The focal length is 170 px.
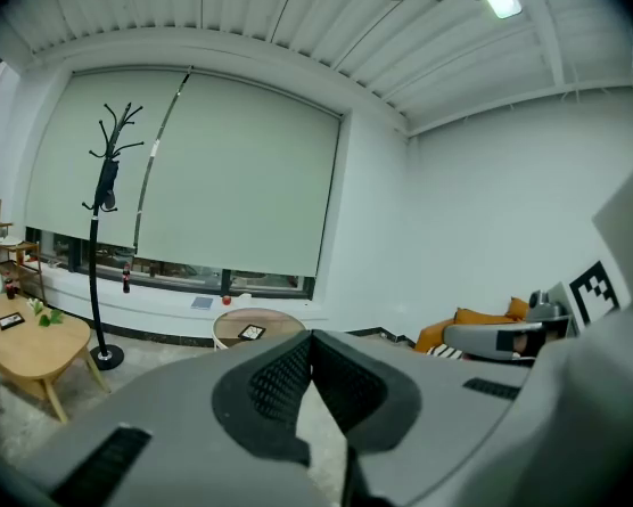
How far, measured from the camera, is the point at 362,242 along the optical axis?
1794 mm

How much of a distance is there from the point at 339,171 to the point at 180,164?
4.902 feet

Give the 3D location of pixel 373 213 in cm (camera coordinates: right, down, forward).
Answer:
(63.6, -43.8, 182.6)

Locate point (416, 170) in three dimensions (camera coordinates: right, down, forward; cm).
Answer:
(132.7, -109.5, 197.4)

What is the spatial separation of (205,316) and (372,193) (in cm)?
199.0

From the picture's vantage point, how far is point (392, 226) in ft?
6.50

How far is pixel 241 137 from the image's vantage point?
1.30m

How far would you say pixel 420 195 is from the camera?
1.94m

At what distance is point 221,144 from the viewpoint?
4.046 ft

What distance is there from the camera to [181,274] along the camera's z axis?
4.680ft

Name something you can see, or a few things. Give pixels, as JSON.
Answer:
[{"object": "coat stand", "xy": [93, 255]}]

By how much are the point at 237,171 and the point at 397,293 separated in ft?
7.55

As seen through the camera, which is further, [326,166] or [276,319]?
[326,166]

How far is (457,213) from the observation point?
1.56 metres

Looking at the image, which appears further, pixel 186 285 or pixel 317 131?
pixel 317 131

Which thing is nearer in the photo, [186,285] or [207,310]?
[207,310]

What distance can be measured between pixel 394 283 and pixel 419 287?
32.6cm

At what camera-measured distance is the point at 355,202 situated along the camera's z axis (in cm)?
169.6
